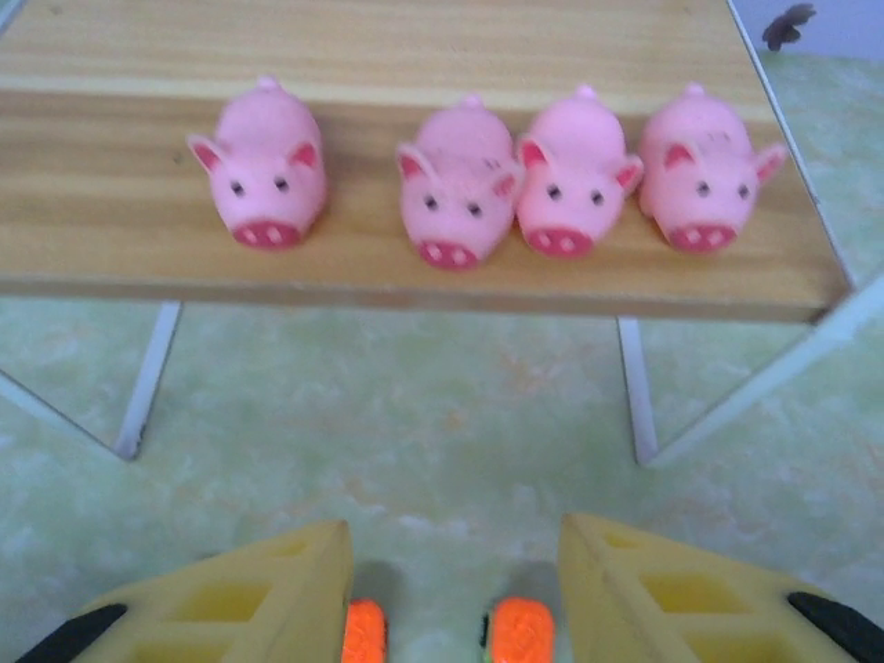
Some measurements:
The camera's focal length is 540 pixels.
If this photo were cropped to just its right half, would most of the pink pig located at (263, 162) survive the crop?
no

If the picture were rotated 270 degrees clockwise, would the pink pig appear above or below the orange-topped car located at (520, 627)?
below

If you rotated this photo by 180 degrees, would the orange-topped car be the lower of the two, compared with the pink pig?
no

